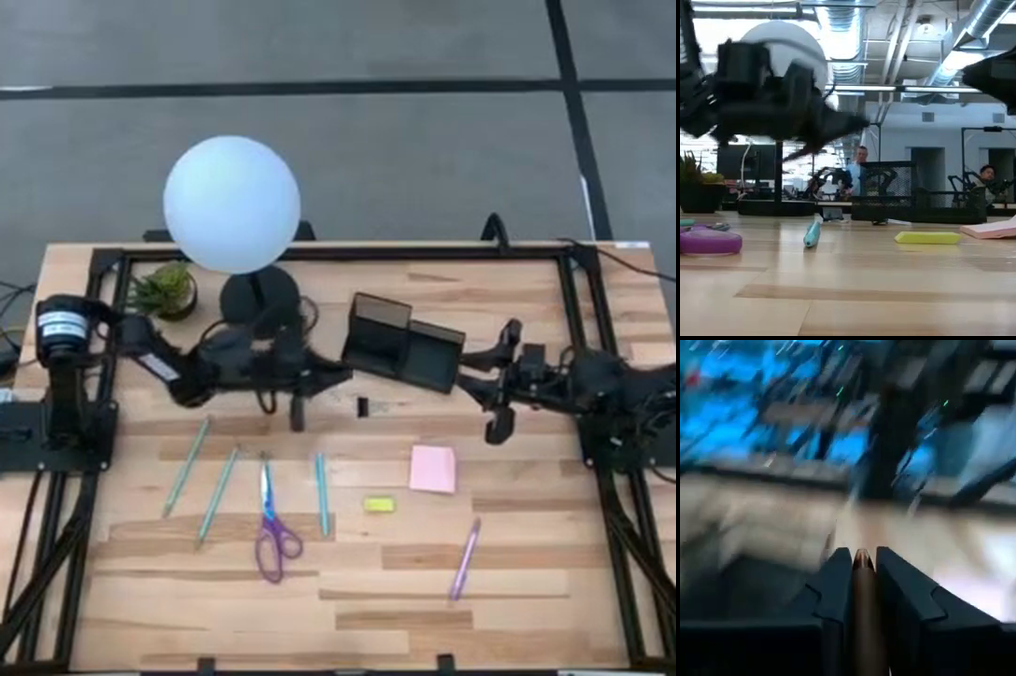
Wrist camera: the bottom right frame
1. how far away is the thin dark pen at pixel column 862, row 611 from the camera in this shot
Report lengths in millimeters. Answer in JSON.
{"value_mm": 81}
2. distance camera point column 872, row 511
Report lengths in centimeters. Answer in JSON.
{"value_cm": 51.4}
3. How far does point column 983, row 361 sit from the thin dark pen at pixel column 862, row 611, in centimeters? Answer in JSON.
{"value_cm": 27.2}
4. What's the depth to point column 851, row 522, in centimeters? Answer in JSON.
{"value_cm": 46.3}
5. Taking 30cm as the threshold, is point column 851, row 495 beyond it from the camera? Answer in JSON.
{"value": true}
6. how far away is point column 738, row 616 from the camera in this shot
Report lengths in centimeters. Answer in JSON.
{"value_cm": 24.5}
